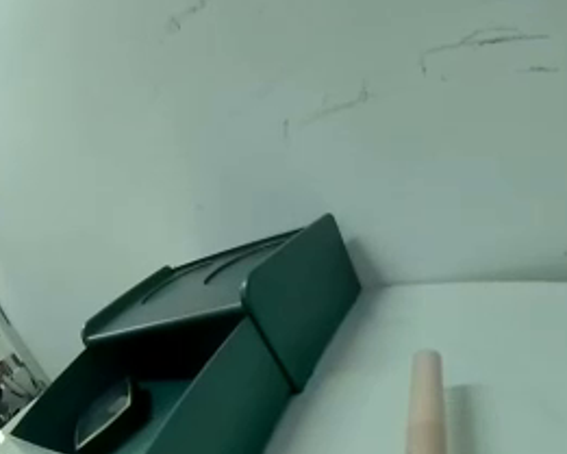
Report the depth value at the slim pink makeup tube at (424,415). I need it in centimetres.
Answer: Approx. 10.6 cm
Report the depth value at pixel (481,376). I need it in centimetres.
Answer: Approx. 13.8 cm
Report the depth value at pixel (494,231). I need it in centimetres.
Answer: Approx. 22.0 cm
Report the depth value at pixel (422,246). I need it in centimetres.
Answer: Approx. 26.3 cm
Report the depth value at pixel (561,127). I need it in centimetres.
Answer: Approx. 17.3 cm
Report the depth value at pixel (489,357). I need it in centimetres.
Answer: Approx. 14.9 cm
